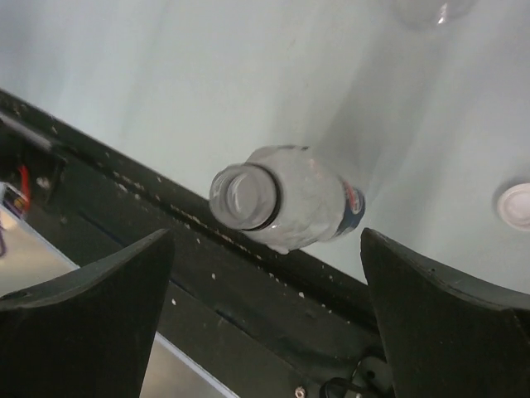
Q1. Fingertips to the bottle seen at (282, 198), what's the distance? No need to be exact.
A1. 2 centimetres.

